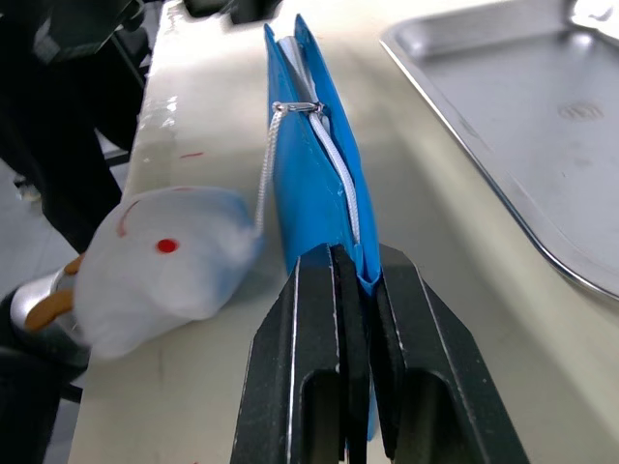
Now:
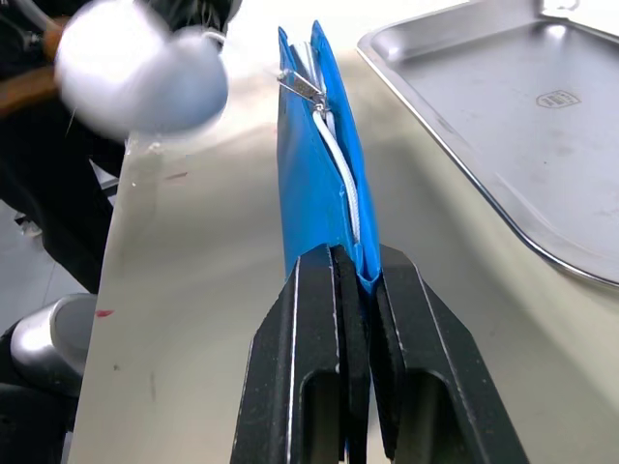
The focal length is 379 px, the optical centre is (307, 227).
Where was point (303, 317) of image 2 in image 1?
on the gripper
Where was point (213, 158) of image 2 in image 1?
[227, 140]
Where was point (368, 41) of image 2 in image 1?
[393, 34]
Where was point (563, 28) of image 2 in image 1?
[590, 37]
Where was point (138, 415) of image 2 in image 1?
[145, 392]
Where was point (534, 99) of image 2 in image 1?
[556, 108]
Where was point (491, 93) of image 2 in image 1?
[513, 98]
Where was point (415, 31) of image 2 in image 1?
[439, 27]
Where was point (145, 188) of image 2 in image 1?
[157, 164]
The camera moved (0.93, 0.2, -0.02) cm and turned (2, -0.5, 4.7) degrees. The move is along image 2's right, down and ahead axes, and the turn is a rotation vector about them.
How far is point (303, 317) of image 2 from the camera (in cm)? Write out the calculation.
Match in image 1: it moves with the camera, so can't triangulate
Depth by eye ≈ 6.5 cm
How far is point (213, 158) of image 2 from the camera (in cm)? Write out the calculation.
Match in image 1: (227, 140)
Lens distortion: small
Corrected for the turn = (227, 140) rotated by (-2, 0.5, -4.7) degrees = (225, 161)
Disparity in x = 225 - 213 = 12 px
Pixels from centre = 225 - 307 = -82 px
Depth = (focal length × move right - pixels from centre × move ahead) / disparity = (379 × 0.93 - (-82) × (-0.02)) / 12 = (352.47 - 1.64) / 12 = 350.83 / 12 = 29.2 cm
